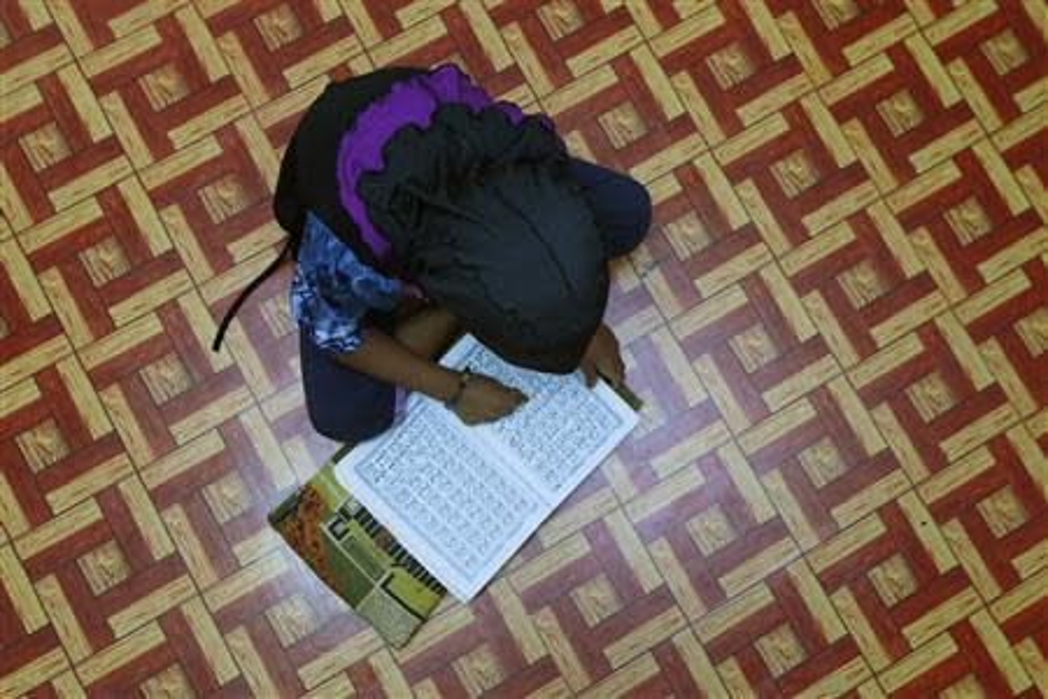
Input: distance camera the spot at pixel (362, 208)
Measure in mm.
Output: It's roughly 2154 mm from the lens.
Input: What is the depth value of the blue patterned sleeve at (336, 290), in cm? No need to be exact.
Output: Depth: 241 cm.
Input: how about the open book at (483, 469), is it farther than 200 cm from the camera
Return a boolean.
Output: true
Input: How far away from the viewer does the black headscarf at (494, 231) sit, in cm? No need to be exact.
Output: Depth: 206 cm.
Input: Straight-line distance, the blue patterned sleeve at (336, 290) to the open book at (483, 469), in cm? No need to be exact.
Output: I'd say 62 cm.
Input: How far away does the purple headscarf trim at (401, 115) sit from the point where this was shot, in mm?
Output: Looks like 2183 mm.
